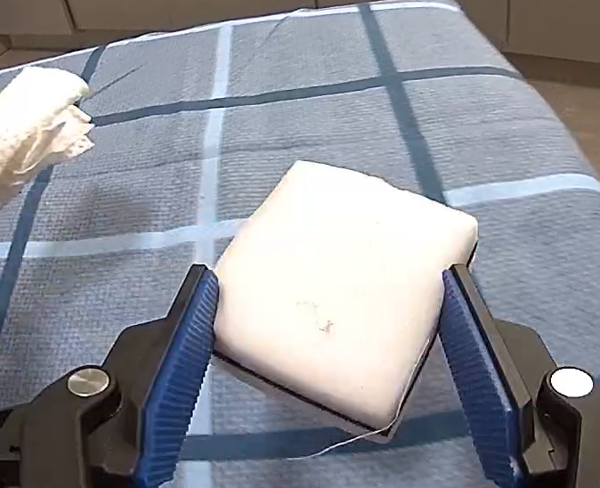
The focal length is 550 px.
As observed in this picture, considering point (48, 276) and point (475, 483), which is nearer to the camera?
point (475, 483)

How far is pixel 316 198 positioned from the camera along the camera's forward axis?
140mm

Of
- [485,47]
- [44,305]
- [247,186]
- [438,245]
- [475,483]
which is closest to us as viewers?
[438,245]

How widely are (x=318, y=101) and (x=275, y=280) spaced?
0.667 ft

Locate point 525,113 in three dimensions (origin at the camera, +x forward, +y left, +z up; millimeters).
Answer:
(276, -123, 68)

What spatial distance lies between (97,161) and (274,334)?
0.727 ft

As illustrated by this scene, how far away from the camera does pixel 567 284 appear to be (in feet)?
0.656

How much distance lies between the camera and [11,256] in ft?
0.854

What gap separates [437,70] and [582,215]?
5.42 inches

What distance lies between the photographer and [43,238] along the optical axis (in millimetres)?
266

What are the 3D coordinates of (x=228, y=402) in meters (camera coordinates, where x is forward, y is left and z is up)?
(0.195, 0.026, -0.058)

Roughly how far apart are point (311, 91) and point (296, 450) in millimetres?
214

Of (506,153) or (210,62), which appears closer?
(506,153)

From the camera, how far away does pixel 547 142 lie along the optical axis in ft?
0.845

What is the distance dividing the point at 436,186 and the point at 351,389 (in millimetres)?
157

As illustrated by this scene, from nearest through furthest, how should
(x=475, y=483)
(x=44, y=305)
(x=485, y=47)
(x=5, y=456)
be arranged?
(x=5, y=456) → (x=475, y=483) → (x=44, y=305) → (x=485, y=47)

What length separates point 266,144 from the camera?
289 millimetres

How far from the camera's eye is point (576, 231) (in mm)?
215

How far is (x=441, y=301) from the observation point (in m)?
0.120

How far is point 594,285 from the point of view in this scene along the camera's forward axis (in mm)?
196

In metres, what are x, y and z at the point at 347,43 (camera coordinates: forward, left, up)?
(0.348, -0.032, 0.133)

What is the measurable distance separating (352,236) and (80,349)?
14.4cm
